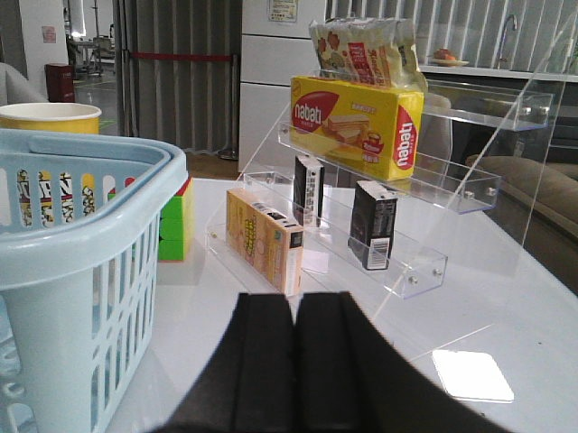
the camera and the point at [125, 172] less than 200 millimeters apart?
no
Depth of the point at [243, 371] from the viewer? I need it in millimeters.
85 millimeters
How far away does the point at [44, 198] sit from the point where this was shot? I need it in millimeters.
398 millimeters
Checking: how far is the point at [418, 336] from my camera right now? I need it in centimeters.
46.2 centimeters
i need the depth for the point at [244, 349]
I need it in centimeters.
9.1 centimeters
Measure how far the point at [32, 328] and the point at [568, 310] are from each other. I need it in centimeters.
55.4 centimeters
